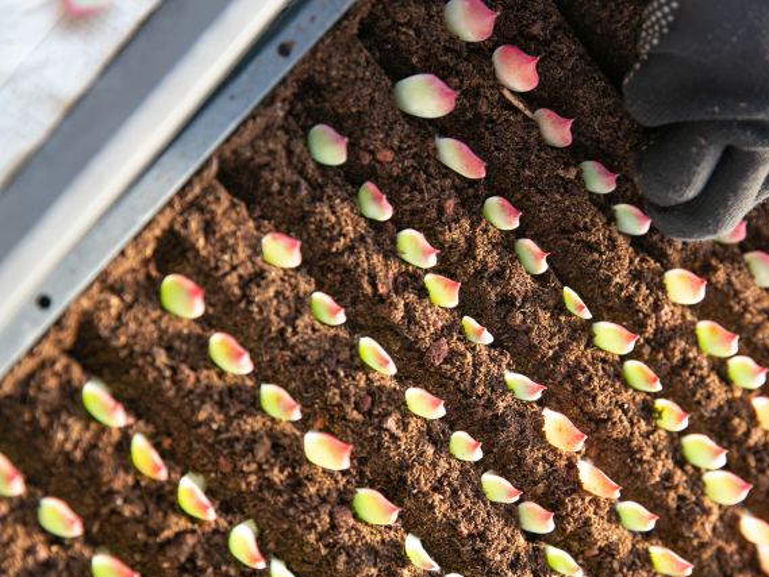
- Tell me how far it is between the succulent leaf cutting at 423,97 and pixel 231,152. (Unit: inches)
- 3.2 inches
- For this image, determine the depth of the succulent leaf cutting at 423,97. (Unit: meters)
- 0.318 meters
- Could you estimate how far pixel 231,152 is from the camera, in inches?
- 11.7 inches
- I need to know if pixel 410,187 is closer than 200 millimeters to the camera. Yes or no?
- no
